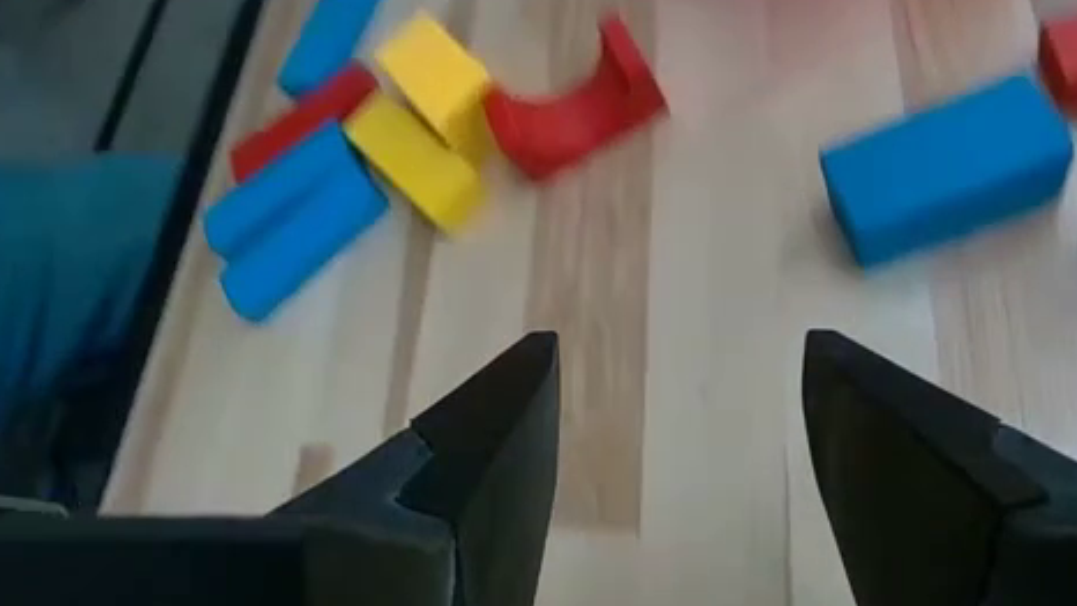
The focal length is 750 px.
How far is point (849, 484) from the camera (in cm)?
8.7
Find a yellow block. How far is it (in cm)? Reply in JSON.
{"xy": [419, 165], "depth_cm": 29.5}
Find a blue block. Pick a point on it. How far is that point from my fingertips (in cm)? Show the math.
Where the fingertips would meet: pixel (678, 367), depth ≈ 10.9 cm
Blue block: pixel (962, 165), depth ≈ 20.0 cm
Ahead = object depth − fingertip depth = 20.0 − 10.9 = 9.1 cm
Right of the fingertips ≈ 8.5 cm
Down from the fingertips ≈ -3.9 cm
Straight-line distance = √(ahead² + right² + down²) = √(9.1² + 8.5² + (-3.9)²) = 13.0 cm
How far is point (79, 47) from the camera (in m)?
2.309
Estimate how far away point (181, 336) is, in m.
0.325
